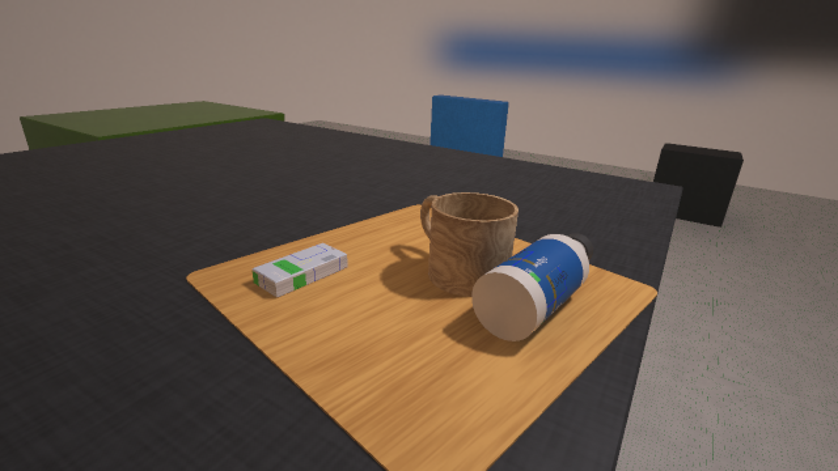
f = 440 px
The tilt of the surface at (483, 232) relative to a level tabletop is 90 deg.
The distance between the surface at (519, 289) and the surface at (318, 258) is 191 millimetres.
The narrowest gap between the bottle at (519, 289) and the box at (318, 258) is 139 millimetres.
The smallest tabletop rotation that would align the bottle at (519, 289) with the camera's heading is 39 deg.
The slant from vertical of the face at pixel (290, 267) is 89 deg.
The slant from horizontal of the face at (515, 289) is 89 deg.
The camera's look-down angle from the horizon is 23 deg.
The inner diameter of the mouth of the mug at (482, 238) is 70 millimetres.
